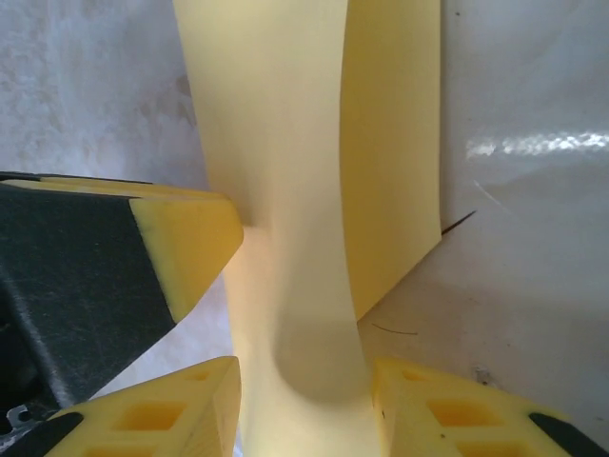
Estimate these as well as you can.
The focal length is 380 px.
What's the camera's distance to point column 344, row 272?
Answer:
~10.5 cm
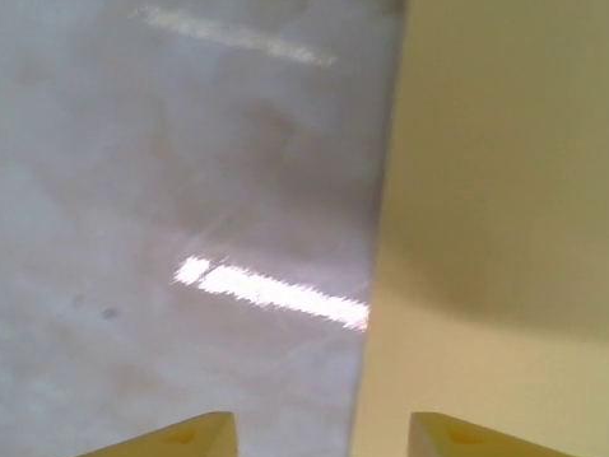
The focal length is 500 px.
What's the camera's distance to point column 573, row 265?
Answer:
~11.3 cm
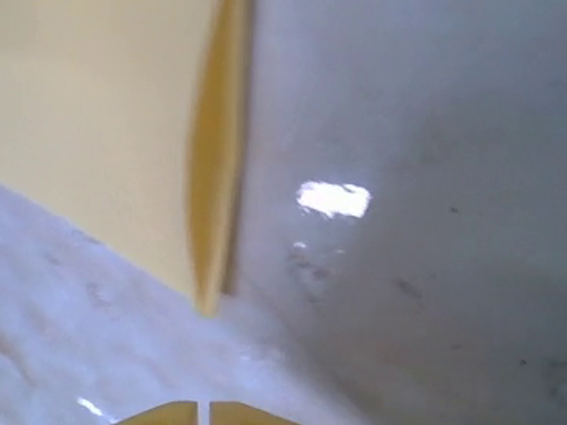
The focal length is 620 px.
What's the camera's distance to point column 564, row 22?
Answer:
~6.2 cm
